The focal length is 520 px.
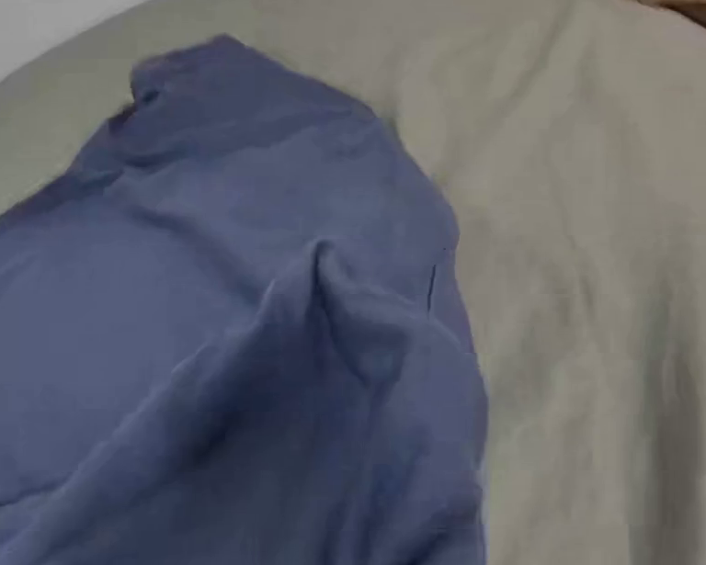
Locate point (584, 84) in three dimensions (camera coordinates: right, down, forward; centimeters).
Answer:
(15.0, -14.1, 32.0)

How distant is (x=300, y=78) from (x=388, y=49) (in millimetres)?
83

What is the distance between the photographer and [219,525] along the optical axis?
0.173 meters

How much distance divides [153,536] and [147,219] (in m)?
0.192

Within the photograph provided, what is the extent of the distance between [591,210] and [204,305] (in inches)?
7.64

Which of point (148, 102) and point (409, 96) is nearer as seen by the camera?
point (409, 96)

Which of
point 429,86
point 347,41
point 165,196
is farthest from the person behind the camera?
point 347,41

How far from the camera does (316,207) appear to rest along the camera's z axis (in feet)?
0.909

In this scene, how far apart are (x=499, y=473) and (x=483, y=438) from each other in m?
0.015

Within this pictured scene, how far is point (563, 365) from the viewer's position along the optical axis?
7.41 inches

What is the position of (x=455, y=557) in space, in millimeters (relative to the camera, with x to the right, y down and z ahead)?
(33, 85, 146)

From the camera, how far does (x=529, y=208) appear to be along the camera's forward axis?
0.814 feet

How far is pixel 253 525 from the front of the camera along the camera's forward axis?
0.556ft

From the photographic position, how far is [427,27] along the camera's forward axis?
1.387 feet

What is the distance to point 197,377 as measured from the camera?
21.5 cm

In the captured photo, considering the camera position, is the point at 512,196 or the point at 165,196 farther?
the point at 165,196

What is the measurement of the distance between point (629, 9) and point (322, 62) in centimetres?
28.3

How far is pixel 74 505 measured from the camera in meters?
0.187

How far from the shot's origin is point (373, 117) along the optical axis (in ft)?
1.067

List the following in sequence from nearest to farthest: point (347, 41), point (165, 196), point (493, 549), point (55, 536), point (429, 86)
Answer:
point (493, 549) < point (55, 536) < point (165, 196) < point (429, 86) < point (347, 41)

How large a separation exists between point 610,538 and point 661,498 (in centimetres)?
2.4

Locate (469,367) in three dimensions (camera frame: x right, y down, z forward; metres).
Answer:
(0.044, 0.032, 0.194)

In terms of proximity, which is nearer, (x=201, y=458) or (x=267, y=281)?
(x=201, y=458)
